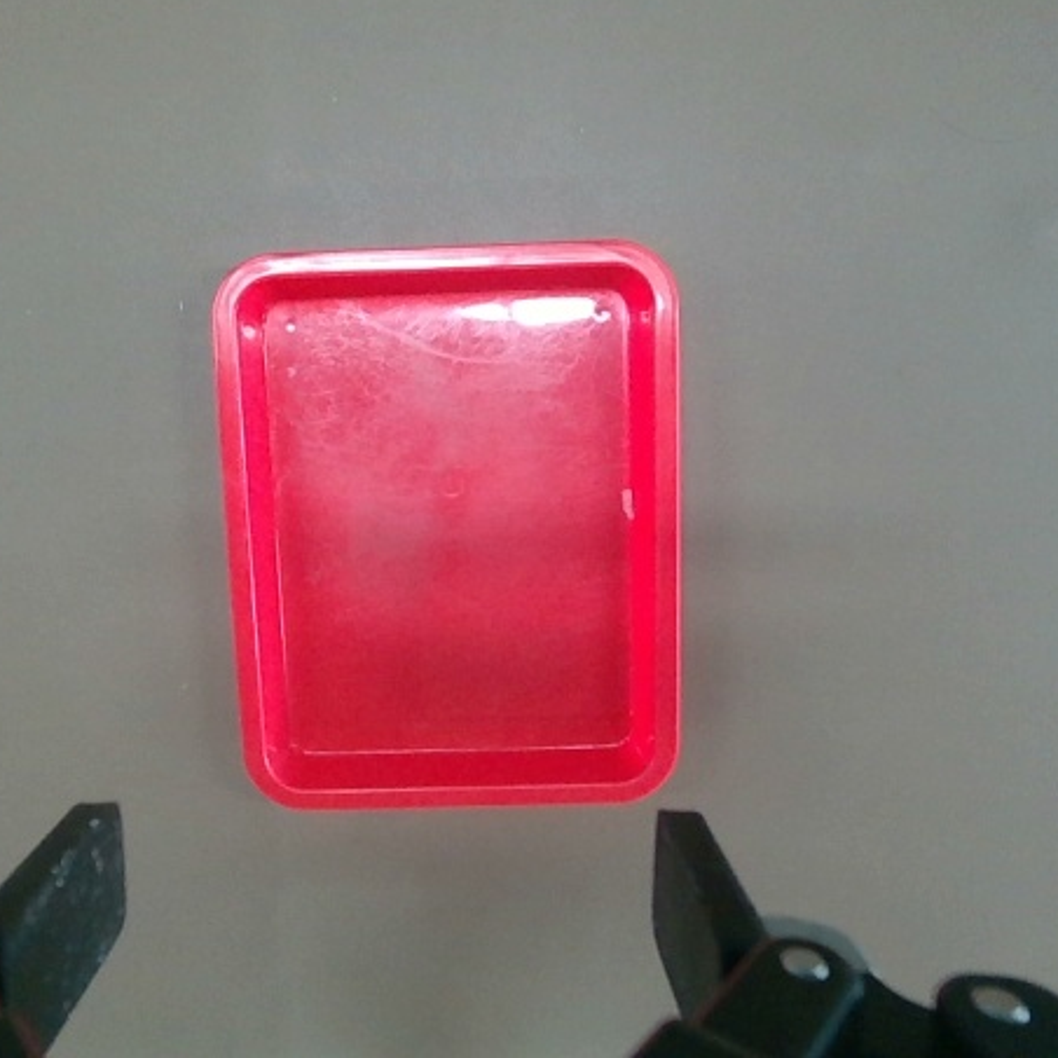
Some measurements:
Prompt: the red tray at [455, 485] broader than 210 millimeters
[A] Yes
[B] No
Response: A

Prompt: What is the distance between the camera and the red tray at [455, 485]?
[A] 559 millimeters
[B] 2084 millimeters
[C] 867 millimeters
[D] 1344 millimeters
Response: A

